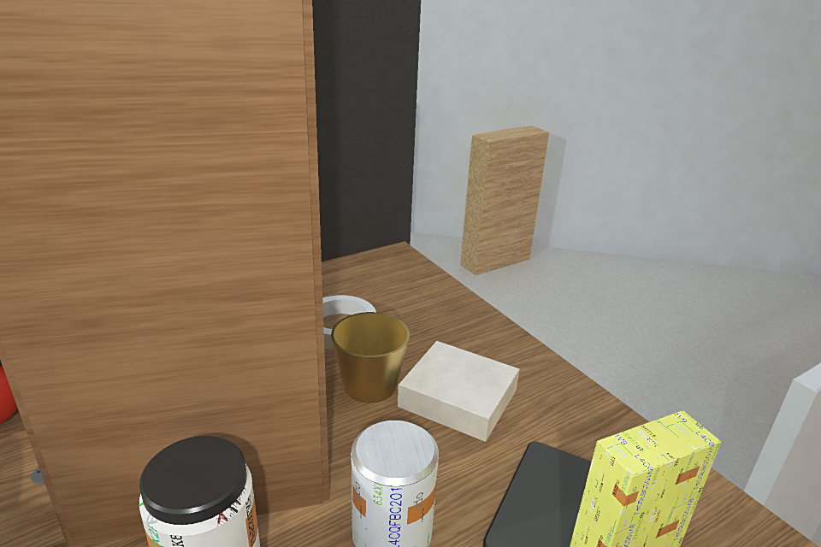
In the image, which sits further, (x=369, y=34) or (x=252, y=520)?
(x=369, y=34)

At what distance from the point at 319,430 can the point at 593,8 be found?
8.529 feet

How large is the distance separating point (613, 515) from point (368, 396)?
13.24 inches

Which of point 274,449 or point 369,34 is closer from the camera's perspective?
point 274,449

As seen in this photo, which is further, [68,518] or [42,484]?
[42,484]

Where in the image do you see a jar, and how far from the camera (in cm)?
(198, 496), 41.9 cm

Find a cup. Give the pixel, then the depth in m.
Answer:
(369, 340), 0.762 m

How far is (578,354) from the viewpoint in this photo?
2387mm

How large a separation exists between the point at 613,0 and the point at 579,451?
2464 mm

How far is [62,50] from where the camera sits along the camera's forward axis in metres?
0.356

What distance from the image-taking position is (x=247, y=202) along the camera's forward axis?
0.428 meters

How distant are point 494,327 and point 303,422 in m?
0.401

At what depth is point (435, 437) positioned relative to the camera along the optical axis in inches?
26.75

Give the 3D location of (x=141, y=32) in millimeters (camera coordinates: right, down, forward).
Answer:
(-159, -143, 361)

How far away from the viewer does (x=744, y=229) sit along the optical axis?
9.805 ft

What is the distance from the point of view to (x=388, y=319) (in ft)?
2.453

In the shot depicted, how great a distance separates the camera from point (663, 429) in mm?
460

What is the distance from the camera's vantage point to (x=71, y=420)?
47.9 cm

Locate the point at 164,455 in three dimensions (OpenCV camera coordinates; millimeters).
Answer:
(-181, 134, 449)
